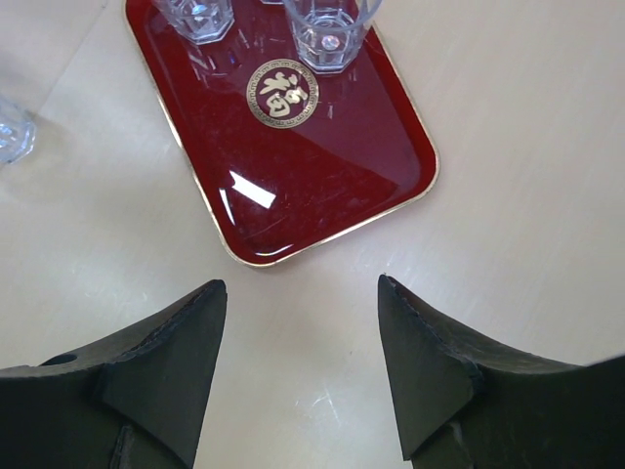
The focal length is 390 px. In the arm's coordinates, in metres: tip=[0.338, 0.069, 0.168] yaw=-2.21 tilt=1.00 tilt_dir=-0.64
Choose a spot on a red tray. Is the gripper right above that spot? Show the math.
Red tray: pixel (296, 173)
Spot straight below the gripper: (307, 286)
Offset right in the picture: about -0.008 m
Offset up in the picture: about 0.084 m
Picture right, in the arm's axes = (cos(yaw), sin(yaw)) = (cos(-2.21), sin(-2.21)) = (-0.597, -0.803)
Picture up, in the arm's axes = (-sin(yaw), cos(yaw)) = (0.803, -0.597)
Move = offset right * picture right + offset up * picture up = -0.008 * (-0.597, -0.803) + 0.084 * (0.803, -0.597) = (0.072, -0.044) m
Goal = tip + move = (0.338, 0.069) + (0.072, -0.044) = (0.410, 0.025) m
Length of the move = sqrt(0.072^2 + (-0.044)^2) = 0.084 m
Lined up (within 0.02 m)? 0.084 >= 0.02, so no
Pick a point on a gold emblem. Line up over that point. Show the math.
Gold emblem: pixel (283, 88)
Spot straight below the gripper: (307, 286)
Offset right in the picture: about -0.017 m
Offset up in the picture: about 0.152 m
Picture right, in the arm's axes = (cos(yaw), sin(yaw)) = (cos(-2.21), sin(-2.21)) = (-0.597, -0.803)
Picture up, in the arm's axes = (-sin(yaw), cos(yaw)) = (0.803, -0.597)
Move = offset right * picture right + offset up * picture up = -0.017 * (-0.597, -0.803) + 0.152 * (0.803, -0.597) = (0.132, -0.077) m
Goal = tip + move = (0.338, 0.069) + (0.132, -0.077) = (0.470, -0.008) m
Length of the move = sqrt(0.132^2 + (-0.077)^2) = 0.153 m
Lined up before the move (within 0.02 m)? 0.153 >= 0.02, so no
